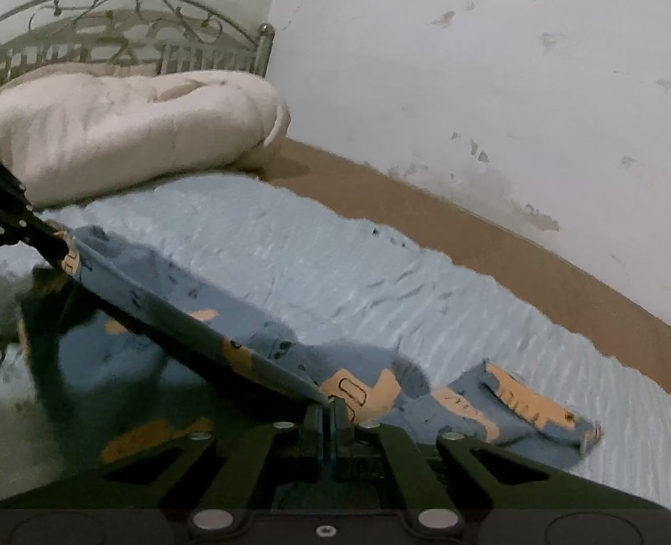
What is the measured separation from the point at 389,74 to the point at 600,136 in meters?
0.84

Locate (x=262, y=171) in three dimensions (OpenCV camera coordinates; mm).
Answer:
(-216, -307, 1119)

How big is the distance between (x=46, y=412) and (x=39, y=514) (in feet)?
0.68

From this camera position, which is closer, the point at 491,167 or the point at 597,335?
the point at 597,335

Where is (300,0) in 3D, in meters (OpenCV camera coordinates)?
(-0.161, -1.368, 1.557)

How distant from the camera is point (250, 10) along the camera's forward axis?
5.174ft

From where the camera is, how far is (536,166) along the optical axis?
3.792 feet

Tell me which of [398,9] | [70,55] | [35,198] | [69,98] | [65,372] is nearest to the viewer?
[65,372]

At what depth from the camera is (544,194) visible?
3.804ft

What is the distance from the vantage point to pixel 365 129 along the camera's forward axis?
154.0 cm

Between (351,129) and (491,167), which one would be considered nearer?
(491,167)

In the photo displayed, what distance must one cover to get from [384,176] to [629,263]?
3.106ft

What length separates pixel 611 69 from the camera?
88.9cm

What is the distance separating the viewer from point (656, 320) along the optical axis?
0.90m

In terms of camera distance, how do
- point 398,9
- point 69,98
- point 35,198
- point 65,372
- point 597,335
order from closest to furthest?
point 65,372
point 35,198
point 69,98
point 597,335
point 398,9

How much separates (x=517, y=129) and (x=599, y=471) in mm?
1200

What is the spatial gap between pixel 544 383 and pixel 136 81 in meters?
1.34

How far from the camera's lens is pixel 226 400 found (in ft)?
0.82

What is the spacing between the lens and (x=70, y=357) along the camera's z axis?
0.23m

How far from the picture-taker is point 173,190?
0.67 m

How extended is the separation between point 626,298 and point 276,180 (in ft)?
3.82

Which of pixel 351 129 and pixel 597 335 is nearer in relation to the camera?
pixel 597 335

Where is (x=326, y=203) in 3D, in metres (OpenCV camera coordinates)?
(-0.023, -0.177, 0.972)
